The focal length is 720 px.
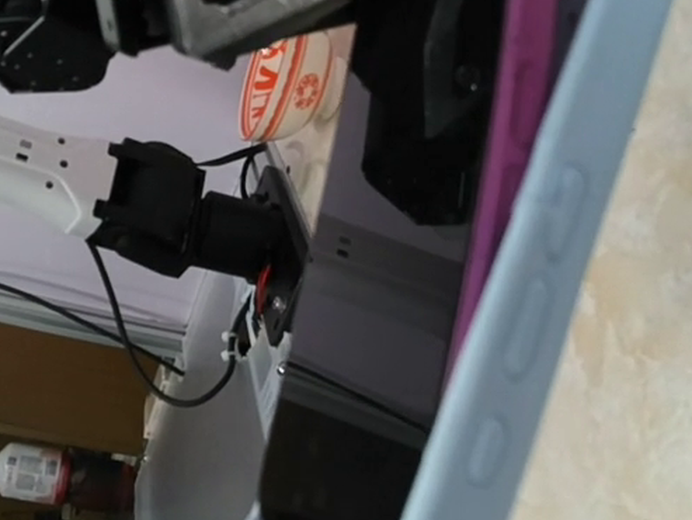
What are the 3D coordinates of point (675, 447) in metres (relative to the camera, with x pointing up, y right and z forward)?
(-0.053, 0.094, 0.192)

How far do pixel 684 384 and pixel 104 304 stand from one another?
0.728 meters

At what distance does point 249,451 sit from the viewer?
0.526 meters

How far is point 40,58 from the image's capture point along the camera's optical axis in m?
0.284

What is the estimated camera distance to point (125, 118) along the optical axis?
0.701 metres

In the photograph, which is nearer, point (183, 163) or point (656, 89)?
point (656, 89)

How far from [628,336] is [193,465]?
1.750ft

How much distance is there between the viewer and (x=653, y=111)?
0.229m

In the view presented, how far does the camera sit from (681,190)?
21.2 cm

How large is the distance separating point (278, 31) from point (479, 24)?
0.057 m

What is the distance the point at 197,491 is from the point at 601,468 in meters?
0.491

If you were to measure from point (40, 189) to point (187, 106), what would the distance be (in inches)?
11.21

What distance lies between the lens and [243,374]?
0.583 metres

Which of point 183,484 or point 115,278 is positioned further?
point 115,278

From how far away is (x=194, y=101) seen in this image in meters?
0.715

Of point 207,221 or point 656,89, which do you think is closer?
point 656,89

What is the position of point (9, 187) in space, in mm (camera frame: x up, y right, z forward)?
(48, -226, 449)

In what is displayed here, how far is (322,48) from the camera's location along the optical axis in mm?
494

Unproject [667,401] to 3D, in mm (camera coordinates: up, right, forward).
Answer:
(-41, 94, 199)

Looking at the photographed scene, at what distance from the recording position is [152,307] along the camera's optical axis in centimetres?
83.4

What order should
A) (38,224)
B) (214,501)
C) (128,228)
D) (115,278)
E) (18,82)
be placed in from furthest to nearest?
(115,278) → (38,224) → (214,501) → (128,228) → (18,82)

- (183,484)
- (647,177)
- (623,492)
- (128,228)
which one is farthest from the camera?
(183,484)
